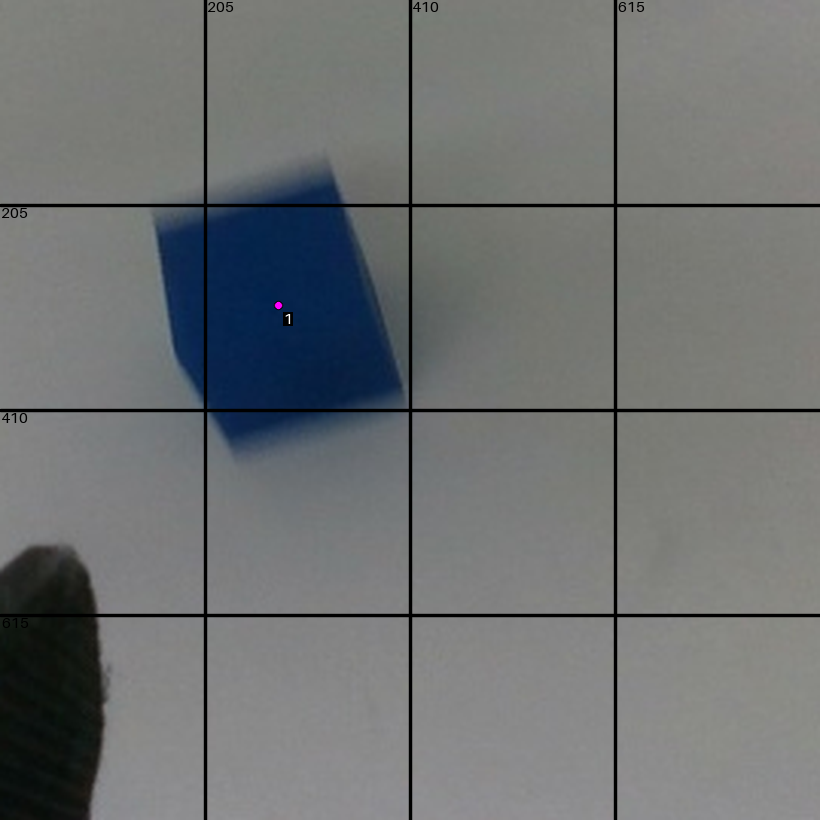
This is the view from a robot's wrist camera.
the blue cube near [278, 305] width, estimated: 5.2 cm.
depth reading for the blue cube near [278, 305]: 34.3 cm.
